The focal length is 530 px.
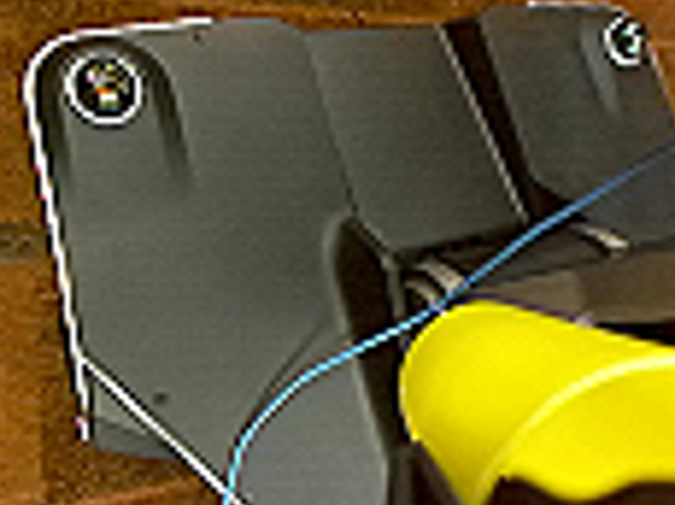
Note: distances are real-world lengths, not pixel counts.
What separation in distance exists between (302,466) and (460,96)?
38.9 cm

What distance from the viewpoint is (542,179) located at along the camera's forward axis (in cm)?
51.8

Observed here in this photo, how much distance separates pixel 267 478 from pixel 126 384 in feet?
0.39

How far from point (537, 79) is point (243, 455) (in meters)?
0.45

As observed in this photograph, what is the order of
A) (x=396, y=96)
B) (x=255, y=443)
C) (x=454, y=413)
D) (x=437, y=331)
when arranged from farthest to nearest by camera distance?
(x=396, y=96), (x=255, y=443), (x=437, y=331), (x=454, y=413)

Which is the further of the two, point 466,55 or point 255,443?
point 466,55

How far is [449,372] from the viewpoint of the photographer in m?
0.17

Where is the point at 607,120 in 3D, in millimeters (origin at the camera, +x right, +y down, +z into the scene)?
(288, -141, 564)

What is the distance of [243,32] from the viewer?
45.0 cm

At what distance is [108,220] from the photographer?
388 millimetres

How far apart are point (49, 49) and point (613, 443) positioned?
0.43 meters

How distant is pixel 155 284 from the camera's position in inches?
15.30

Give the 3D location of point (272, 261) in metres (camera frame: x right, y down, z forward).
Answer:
(-0.050, 0.007, 0.414)

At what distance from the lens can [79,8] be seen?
0.68 m

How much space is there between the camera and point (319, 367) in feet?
1.27

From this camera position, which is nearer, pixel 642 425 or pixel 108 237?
pixel 642 425

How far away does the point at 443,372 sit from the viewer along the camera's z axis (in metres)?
0.18

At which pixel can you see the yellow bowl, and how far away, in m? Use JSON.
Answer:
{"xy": [619, 419], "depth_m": 0.166}

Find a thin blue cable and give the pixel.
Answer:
(531,237)
